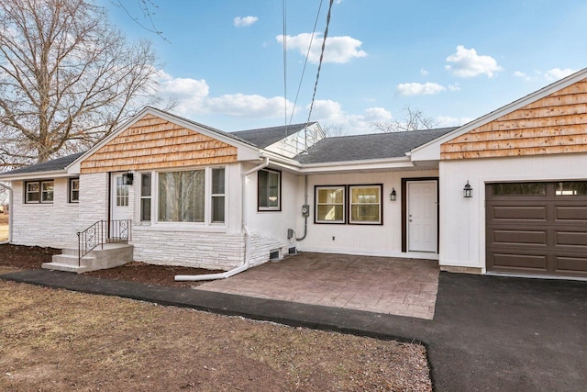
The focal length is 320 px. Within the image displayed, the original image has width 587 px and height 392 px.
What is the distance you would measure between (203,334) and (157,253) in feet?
15.8

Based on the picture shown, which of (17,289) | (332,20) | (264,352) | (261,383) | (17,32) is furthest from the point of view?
(17,32)

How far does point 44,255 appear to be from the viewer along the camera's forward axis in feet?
31.1

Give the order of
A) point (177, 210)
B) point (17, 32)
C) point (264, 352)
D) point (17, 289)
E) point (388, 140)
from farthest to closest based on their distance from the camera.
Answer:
point (17, 32), point (388, 140), point (177, 210), point (17, 289), point (264, 352)

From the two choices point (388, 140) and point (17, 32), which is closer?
point (388, 140)

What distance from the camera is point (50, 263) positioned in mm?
7539

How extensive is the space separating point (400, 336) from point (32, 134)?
68.9 ft

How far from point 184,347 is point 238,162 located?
4.41 m

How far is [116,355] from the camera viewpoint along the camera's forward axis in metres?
3.21

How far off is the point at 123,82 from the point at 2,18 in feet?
30.2

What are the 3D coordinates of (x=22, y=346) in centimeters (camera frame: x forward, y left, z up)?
(347, 296, -164)

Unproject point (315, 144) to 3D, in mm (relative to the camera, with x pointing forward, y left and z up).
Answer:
(11469, -812, 1856)

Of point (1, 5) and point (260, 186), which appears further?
point (260, 186)

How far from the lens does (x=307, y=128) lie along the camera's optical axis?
11.0 meters

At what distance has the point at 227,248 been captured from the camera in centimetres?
713

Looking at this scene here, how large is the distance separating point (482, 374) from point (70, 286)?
661cm

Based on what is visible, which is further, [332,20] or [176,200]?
[176,200]

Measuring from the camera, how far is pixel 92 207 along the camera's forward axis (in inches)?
353

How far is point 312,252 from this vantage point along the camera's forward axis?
9.53 meters

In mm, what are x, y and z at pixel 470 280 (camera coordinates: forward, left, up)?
(6062, -3373, -1612)

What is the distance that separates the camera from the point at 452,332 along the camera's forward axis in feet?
11.9

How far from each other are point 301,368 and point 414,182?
6757 mm

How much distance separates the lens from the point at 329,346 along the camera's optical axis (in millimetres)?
3371
